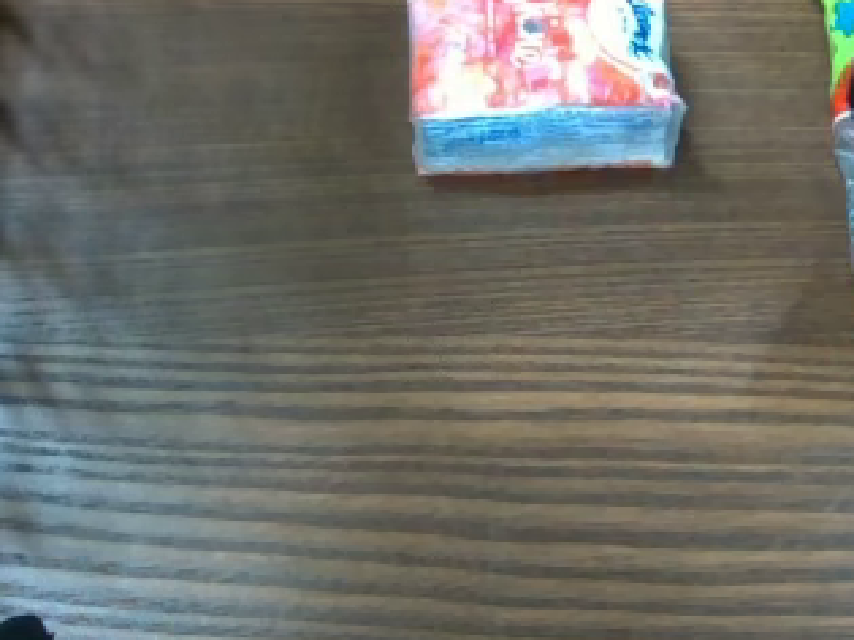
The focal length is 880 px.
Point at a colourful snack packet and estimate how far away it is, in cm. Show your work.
Pixel: (540, 61)
Endpoints: (412, 80), (667, 72)
Size in the image = √((667 - 412)² + (80 - 72)²) = 255 px
Real size ≈ 6.9 cm
Distance = focal length × real size / size in the image = 880 × 6.9 / 255 = 23.8 cm
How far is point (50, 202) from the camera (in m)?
0.248
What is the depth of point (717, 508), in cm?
21.7
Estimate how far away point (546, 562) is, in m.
0.210
